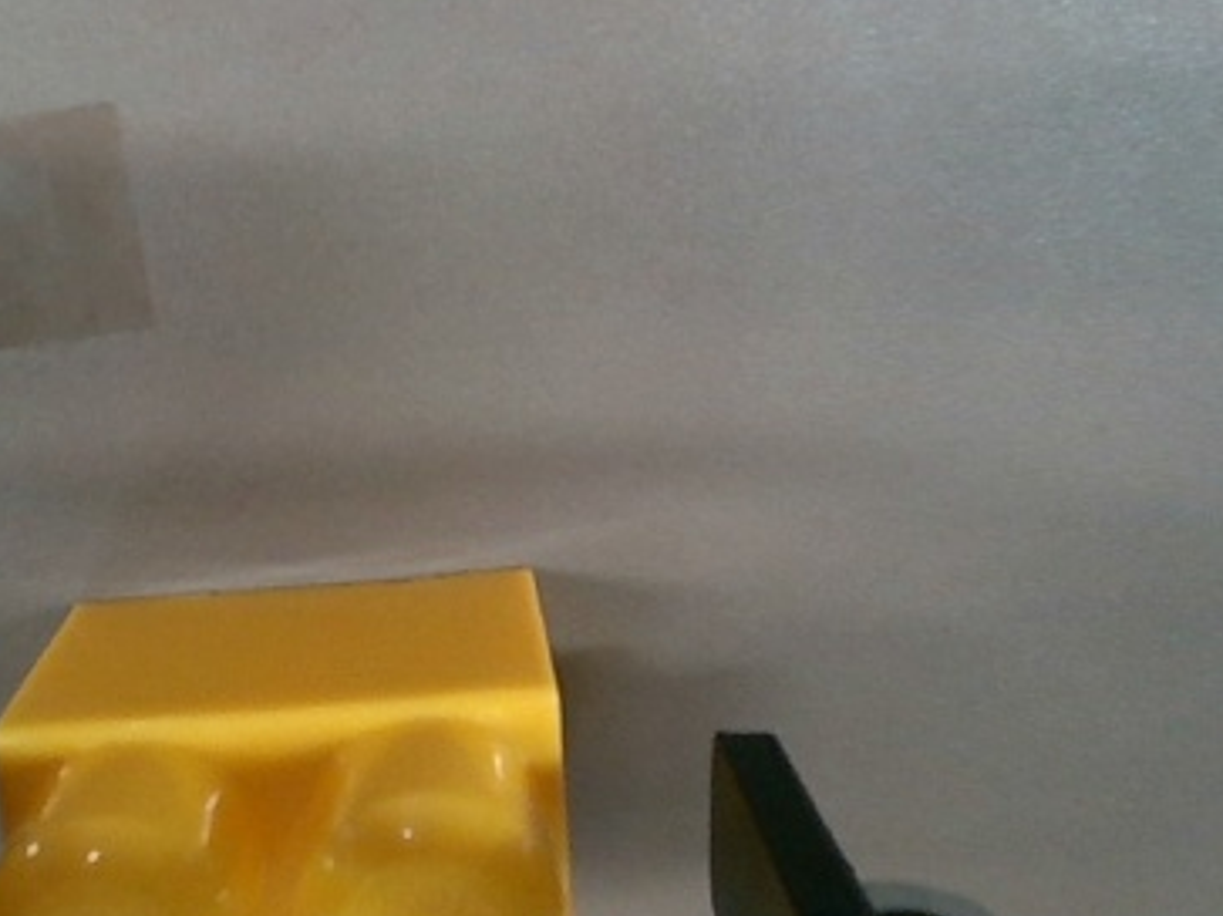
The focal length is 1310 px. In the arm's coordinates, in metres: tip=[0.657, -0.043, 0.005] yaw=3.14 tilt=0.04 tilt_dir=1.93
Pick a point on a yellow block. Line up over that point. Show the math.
Yellow block: at (254, 779)
Where the gripper would land: (343, 767)
Gap right in the image ≈ -0.008 m
Gap up in the image ≈ 0.008 m
Image right, in the arm's axes = (cos(yaw), sin(yaw)) = (cos(3.14), sin(3.14)) = (-1.000, 0.002)
Image up, in the arm's axes = (-sin(yaw), cos(yaw)) = (-0.002, -1.000)
Move = gap right * image right + gap up * image up = -0.008 * (-1.000, 0.002) + 0.008 * (-0.002, -1.000) = (0.008, -0.008) m
Target = tip + move = (0.657, -0.043) + (0.008, -0.008) = (0.665, -0.051) m
Length of the move = sqrt(0.008^2 + (-0.008)^2) = 0.011 m
Lined up before moving (within 0.02 m)? 0.011 < 0.02, so yes
